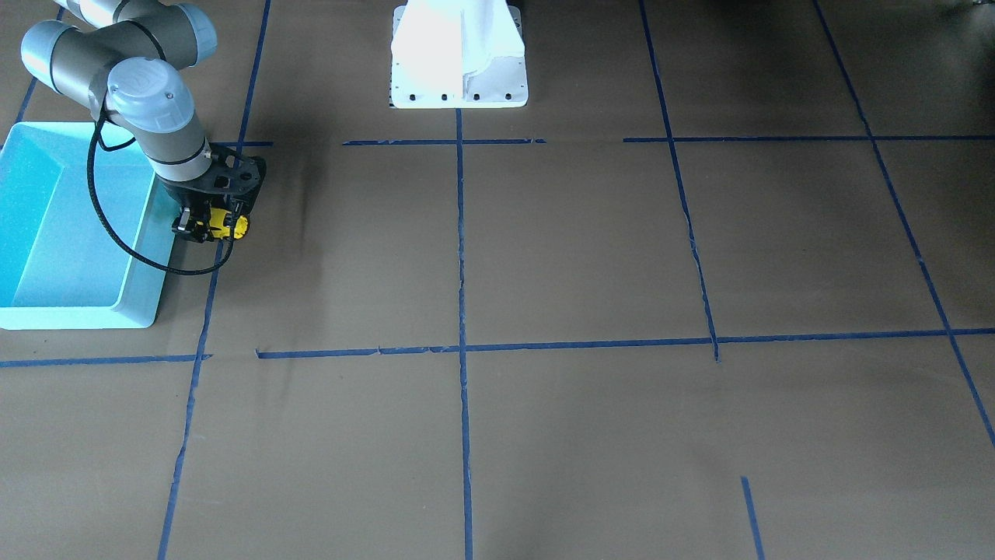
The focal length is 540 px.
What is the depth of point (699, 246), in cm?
92.7
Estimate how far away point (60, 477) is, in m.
0.736
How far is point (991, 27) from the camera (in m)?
1.191
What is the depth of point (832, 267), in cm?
92.4
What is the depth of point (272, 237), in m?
0.894
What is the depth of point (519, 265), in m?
0.894
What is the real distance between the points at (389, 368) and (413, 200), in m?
0.301
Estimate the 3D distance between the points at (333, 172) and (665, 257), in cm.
60.2
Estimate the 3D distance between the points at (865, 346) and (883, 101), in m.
0.545
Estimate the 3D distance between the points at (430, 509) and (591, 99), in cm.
79.2
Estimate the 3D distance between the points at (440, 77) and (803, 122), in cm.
71.8
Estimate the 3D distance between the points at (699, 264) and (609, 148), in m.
0.274
